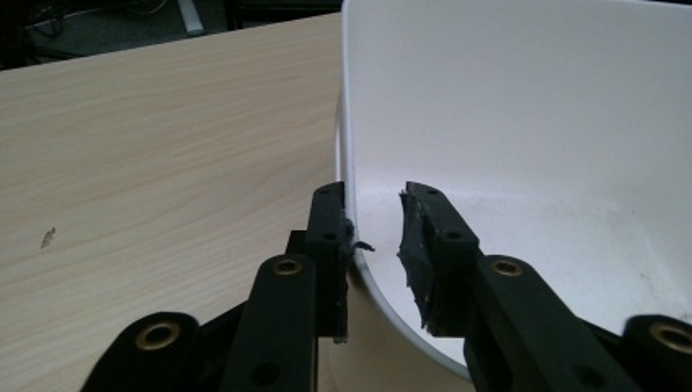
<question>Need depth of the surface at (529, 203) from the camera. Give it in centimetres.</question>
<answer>around 28.4 cm</answer>
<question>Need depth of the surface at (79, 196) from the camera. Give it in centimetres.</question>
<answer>around 25.6 cm</answer>
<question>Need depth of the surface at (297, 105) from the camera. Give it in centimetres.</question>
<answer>around 34.8 cm</answer>
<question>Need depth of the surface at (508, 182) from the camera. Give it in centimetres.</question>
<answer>around 28.6 cm</answer>
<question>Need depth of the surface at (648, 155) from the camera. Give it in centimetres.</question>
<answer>around 26.3 cm</answer>
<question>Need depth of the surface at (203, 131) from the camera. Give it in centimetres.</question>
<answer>around 31.1 cm</answer>
